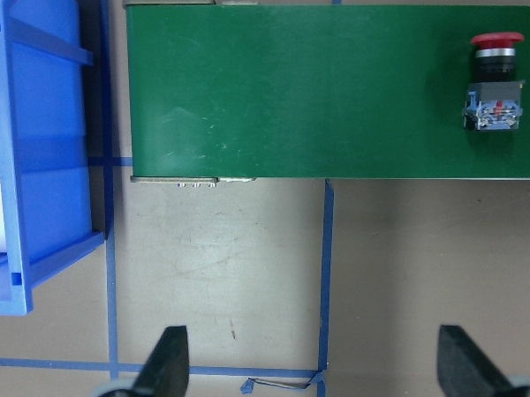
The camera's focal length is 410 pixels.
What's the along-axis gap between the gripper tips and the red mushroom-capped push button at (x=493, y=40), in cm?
About 19.8 centimetres

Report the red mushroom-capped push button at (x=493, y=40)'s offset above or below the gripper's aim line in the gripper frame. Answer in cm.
15.8 centimetres up

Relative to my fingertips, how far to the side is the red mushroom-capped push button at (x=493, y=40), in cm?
15.8 centimetres to the right

